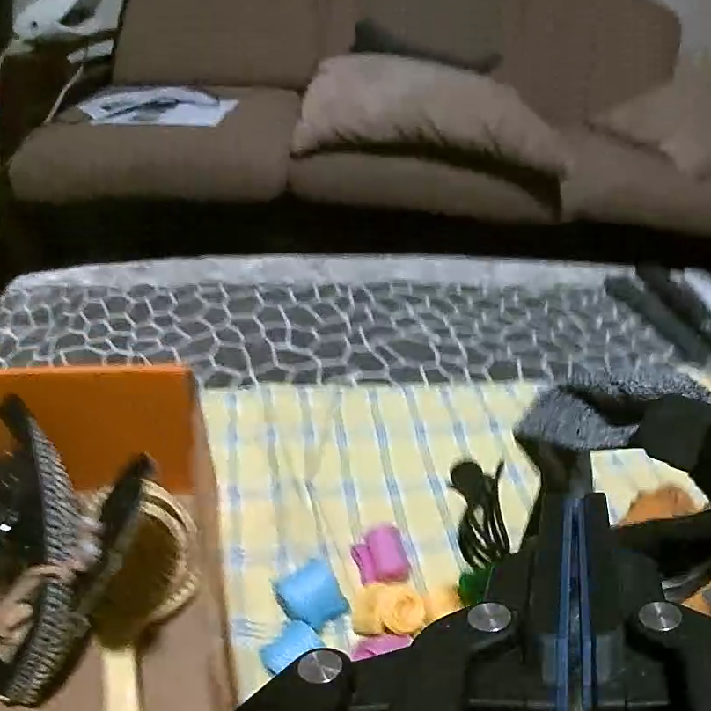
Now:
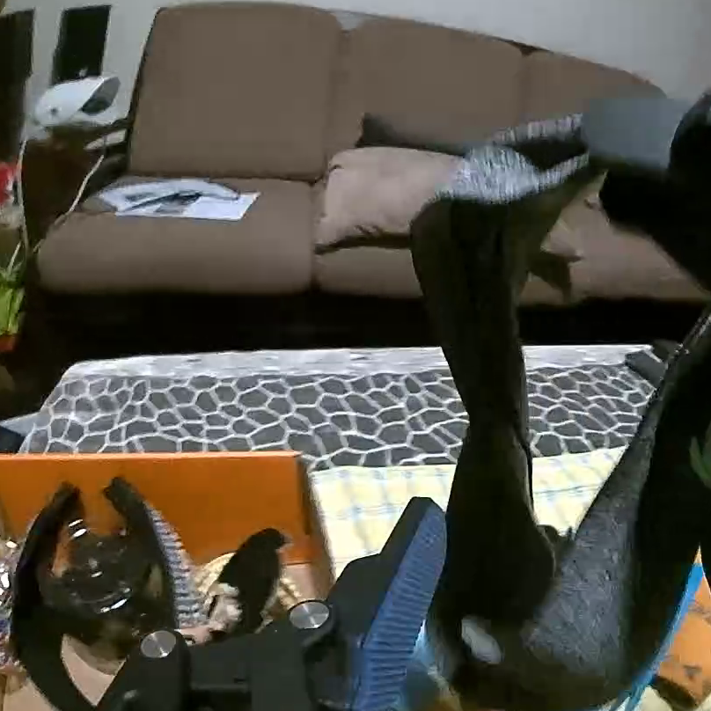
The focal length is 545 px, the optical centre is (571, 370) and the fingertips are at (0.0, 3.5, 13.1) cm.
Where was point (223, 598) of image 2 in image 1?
[85, 534]
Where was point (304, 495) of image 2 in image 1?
[190, 417]
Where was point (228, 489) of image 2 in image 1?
[115, 409]
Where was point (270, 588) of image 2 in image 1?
[124, 522]
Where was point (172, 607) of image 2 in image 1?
[45, 540]
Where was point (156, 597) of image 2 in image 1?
[35, 529]
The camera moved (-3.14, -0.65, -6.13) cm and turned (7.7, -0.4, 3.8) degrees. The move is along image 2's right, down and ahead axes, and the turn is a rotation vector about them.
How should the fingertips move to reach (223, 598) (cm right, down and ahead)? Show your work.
Same point in image 1: (85, 534)
Lens distortion: too large to triangulate
Depth ≈ 20.3 cm
Right of the camera ≈ -16.5 cm
Down from the camera ≈ 10.9 cm
Offset = (right, down, depth) − fingertips = (-16.5, 10.9, 20.3) − (0.0, 3.5, 13.1) = (-16.5, 7.4, 7.2) cm
Would the fingertips close on that exact spot? no
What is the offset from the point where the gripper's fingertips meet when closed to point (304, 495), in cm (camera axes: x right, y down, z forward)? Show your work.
Same point in image 1: (190, 417)
Lens distortion: too large to triangulate
Depth ≈ 29.2 cm
Right of the camera ≈ -16.0 cm
Down from the camera ≈ 7.5 cm
Offset = (right, down, depth) − fingertips = (-16.0, 7.5, 29.2) − (0.0, 3.5, 13.1) = (-16.0, 4.0, 16.1) cm
Would the fingertips close on that exact spot? no
